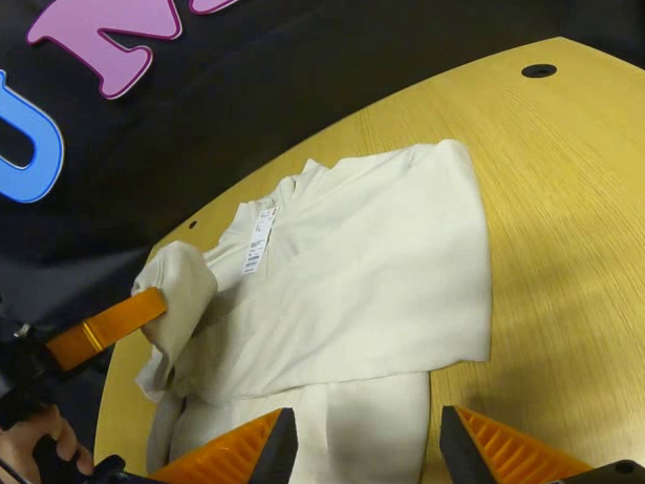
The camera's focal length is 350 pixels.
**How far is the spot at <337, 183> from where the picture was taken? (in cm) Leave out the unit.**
43.4

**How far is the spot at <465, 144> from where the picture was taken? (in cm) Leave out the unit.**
34.9

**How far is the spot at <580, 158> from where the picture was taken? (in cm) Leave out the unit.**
23.5

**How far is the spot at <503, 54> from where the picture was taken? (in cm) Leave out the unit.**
44.3

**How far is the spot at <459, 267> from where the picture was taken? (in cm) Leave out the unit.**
23.4

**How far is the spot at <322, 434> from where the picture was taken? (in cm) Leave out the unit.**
20.8

